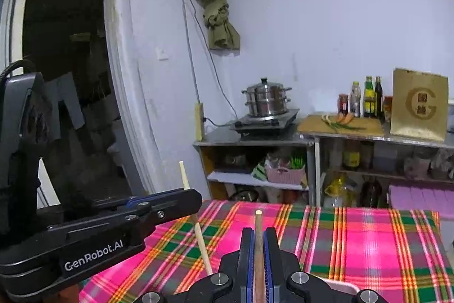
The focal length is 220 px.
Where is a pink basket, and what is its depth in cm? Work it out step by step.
Position in the image: (282, 175)
Endpoints: (267, 176), (305, 175)
Size in the image = sqrt((305 - 267)**2 + (176 - 175)**2) = 38 px
Actual size ~ 22.1 cm
Depth = focal length * actual size / size in the image = 220 * 22.1 / 38 = 127.9 cm
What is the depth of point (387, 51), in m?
1.021
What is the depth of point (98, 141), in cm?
248.3
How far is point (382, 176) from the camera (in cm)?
130.8
